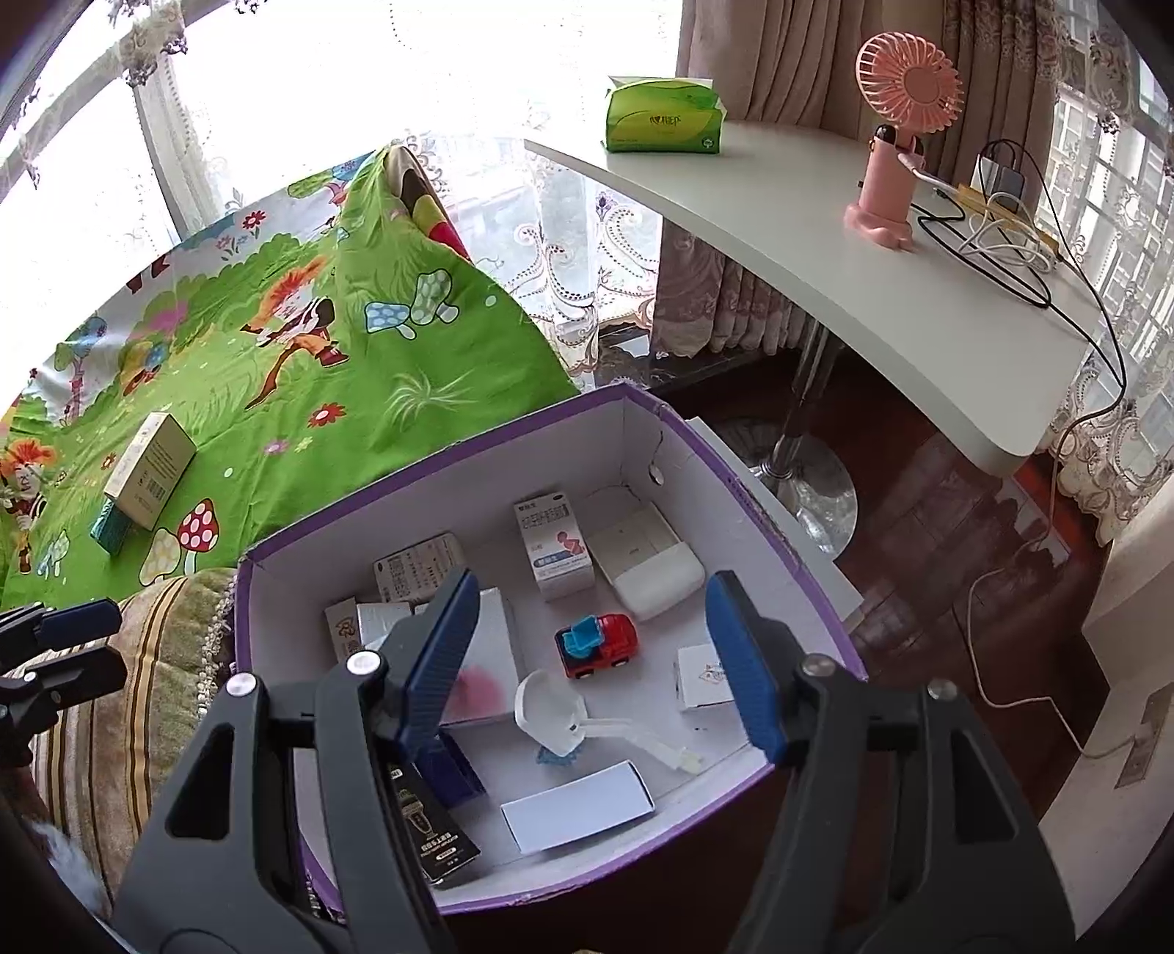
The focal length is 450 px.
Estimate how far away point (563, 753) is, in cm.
21.4
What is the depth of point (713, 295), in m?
0.971
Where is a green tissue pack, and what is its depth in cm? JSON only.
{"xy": [661, 117], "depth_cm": 38.6}
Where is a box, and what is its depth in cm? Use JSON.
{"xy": [742, 470], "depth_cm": 26.2}
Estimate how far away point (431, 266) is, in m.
0.352
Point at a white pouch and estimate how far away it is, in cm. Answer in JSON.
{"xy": [649, 564], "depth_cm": 31.3}
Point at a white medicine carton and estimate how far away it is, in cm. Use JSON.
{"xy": [562, 547], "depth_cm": 30.9}
